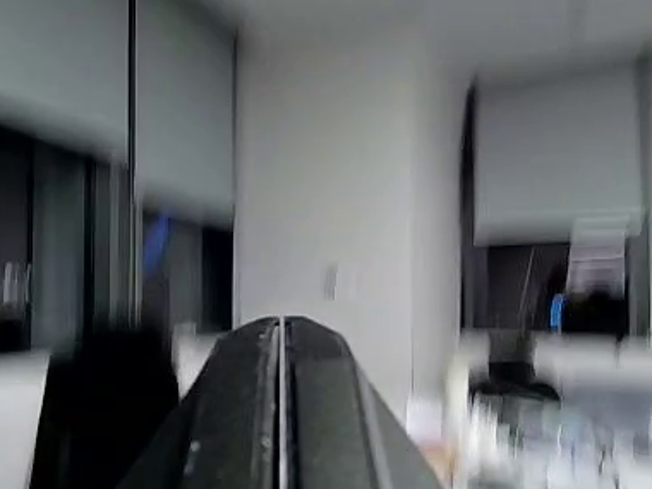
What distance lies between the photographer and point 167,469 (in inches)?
2.45

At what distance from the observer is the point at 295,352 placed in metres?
0.081

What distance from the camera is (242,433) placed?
65 mm

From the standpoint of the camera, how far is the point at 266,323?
3.53 inches

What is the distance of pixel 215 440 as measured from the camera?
6.5 cm

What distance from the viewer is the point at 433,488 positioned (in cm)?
6.3
